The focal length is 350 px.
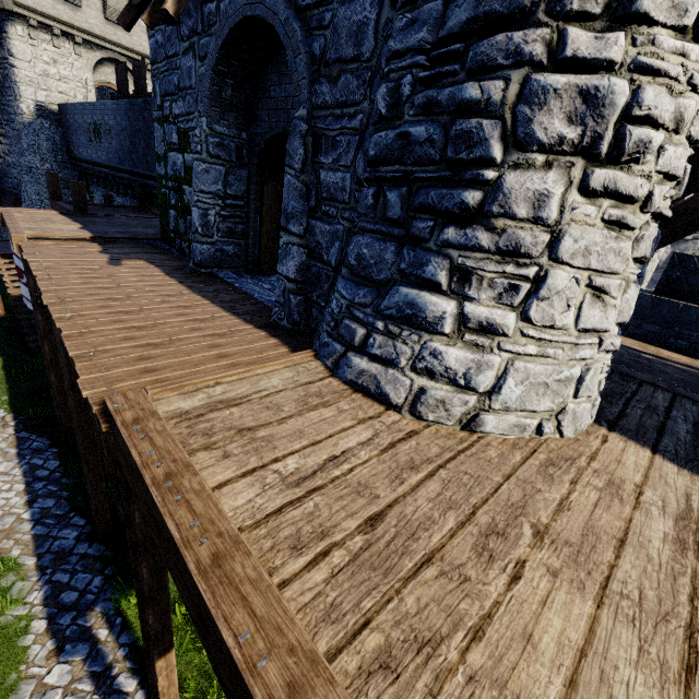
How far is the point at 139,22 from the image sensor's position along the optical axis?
21234 mm

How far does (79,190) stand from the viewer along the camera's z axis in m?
11.0

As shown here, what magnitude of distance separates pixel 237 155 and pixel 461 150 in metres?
5.67

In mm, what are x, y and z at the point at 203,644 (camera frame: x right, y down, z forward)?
(-814, 1649, 1951)

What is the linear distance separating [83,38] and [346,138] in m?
25.8

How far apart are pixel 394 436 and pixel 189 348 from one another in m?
2.87

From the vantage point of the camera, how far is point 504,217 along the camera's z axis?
298cm

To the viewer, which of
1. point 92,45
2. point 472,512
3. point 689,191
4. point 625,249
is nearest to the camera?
point 472,512

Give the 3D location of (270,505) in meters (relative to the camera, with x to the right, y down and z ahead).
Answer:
(-0.53, 1.04, 2.34)

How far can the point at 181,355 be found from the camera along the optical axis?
4.28m

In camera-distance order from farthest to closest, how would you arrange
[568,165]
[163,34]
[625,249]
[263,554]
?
[163,34], [625,249], [568,165], [263,554]

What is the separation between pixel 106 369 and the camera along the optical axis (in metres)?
3.75

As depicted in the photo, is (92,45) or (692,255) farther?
(92,45)

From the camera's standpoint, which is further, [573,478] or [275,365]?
[275,365]

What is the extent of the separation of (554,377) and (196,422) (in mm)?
3290

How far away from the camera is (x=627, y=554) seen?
2.44 metres

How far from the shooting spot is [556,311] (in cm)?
313

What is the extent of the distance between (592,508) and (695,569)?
2.10ft

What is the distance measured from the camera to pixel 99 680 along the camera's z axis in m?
5.74

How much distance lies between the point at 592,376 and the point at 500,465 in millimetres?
1402

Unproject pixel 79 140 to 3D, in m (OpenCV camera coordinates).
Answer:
(-14.39, -11.14, 18.61)

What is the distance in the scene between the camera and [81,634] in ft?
20.7

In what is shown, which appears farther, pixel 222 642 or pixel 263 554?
pixel 263 554
